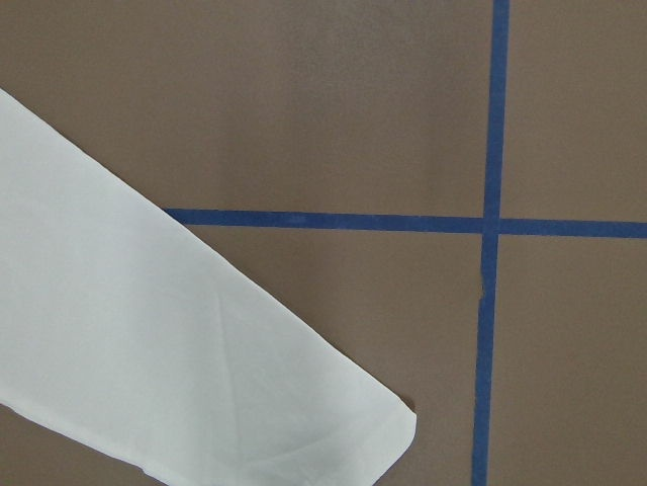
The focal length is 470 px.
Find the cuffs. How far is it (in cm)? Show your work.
Position in the image: (202, 363)
Endpoints: (75, 439), (216, 252)
Size in pixels = √((216 - 75)² + (439 - 252)²) = 234 px
Physical size ≈ 15.7 cm
Depth = focal length × physical size / size in pixels = 470 × 15.7 / 234 = 31.5 cm
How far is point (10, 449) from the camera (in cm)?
31.3
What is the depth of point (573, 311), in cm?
29.0
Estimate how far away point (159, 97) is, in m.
0.299
